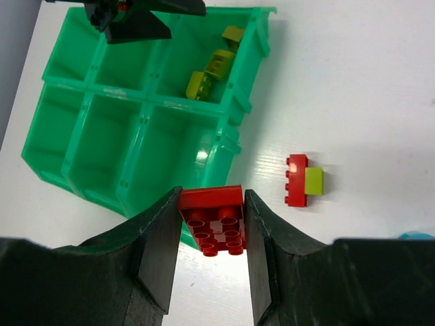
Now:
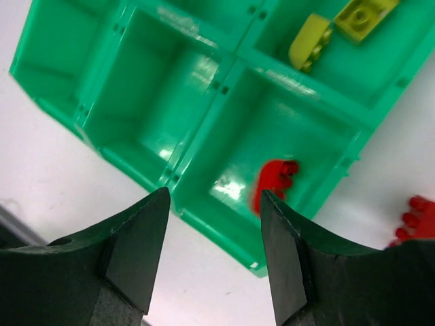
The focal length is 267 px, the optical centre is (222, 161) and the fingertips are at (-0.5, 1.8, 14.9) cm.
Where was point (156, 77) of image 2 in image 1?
[118, 137]
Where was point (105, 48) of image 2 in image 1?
[78, 121]
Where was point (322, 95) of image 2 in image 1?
[193, 105]
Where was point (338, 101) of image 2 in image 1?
[202, 105]
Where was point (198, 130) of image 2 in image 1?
[134, 149]
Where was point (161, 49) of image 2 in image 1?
[119, 119]
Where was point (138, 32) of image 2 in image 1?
[97, 108]
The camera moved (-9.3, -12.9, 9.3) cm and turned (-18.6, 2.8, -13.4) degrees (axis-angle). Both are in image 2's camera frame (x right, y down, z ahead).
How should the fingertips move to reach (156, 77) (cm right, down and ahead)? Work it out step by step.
Match in image 1: (118, 137)
Lens distortion: small
Corrected for the turn = (118, 137) rotated by (18.6, -2.8, 13.4) degrees = (111, 13)
Shift in y = 13 - 77 = -64 px
Pixels from centre = 13 - 161 = -148 px
Depth = (focal length * move down - pixels from centre * move ahead) / shift = (267 * (-12.9) - (-148) * 9.3) / (-64) = (-3444.3 - (-1376.4)) / (-64) = -2067.9 / (-64) = 32.3 cm
Right of the camera ~ -8.0 cm
Down from the camera ~ -10.3 cm
From the fingertips = (right, down, depth) - fingertips = (-8.0, -10.3, 32.3) - (-0.5, 1.8, 14.9) = (-7.5, -12.1, 17.4) cm
Between the fingers? no
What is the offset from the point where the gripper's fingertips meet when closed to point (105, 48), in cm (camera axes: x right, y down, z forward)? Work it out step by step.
Match in image 1: (78, 121)
Lens distortion: small
Corrected for the turn = (78, 121) rotated by (18.6, -2.8, 13.4) degrees = (66, -20)
Shift in y = -20 - 48 = -68 px
Pixels from centre = -20 - 161 = -181 px
Depth = (focal length * move down - pixels from centre * move ahead) / shift = (267 * (-12.9) - (-181) * 9.3) / (-68) = (-3444.3 - (-1683.3)) / (-68) = -1761 / (-68) = 25.9 cm
Right of the camera ~ -11.6 cm
Down from the camera ~ -11.1 cm
From the fingertips = (right, down, depth) - fingertips = (-11.6, -11.1, 25.9) - (-0.5, 1.8, 14.9) = (-11.1, -12.9, 11.0) cm
Between the fingers? no
